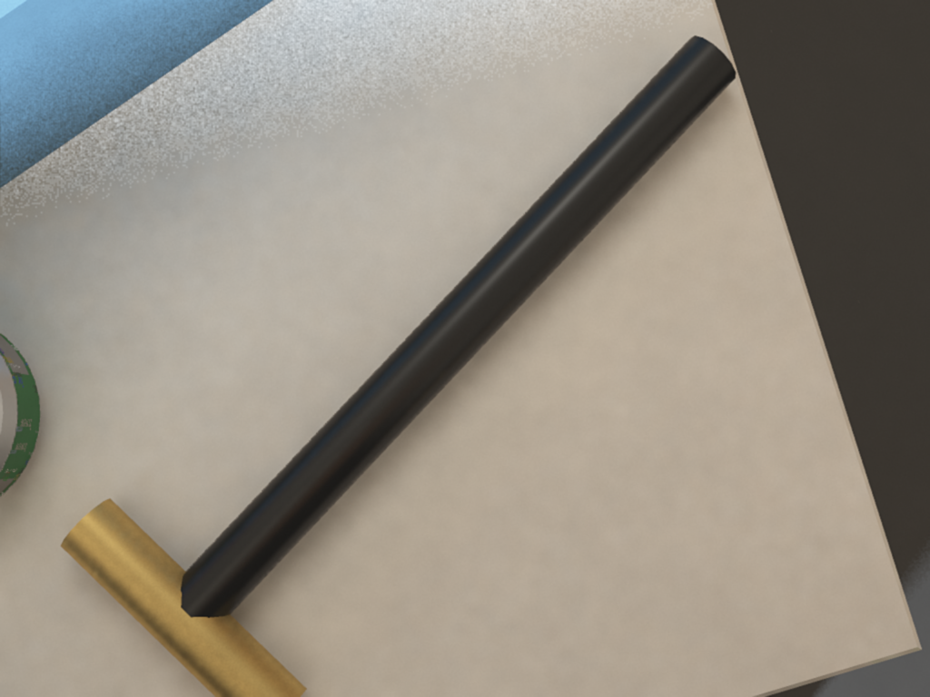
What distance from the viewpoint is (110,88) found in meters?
0.51

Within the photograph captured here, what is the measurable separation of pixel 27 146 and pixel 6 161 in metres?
0.01

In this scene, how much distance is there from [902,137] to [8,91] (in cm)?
90.8

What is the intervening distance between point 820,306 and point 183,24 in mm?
785

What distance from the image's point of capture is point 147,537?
50.1cm

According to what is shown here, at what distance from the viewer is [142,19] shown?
1.552 feet

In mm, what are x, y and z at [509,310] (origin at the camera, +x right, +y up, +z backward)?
(18, 15, -502)

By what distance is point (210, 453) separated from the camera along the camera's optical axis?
518mm

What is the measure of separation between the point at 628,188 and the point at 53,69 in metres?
0.23

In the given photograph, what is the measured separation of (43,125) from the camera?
50.0 centimetres

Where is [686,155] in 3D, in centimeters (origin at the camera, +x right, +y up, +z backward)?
(9.3, 8.1, -52.6)

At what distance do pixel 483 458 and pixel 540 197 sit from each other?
0.11 meters

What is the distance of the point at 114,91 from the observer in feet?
1.69

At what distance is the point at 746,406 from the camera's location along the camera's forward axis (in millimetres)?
518

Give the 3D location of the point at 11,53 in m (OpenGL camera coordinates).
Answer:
(-0.157, 0.102, -0.435)

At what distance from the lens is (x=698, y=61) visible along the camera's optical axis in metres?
0.50

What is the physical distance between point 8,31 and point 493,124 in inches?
7.77

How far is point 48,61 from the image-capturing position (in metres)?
0.46
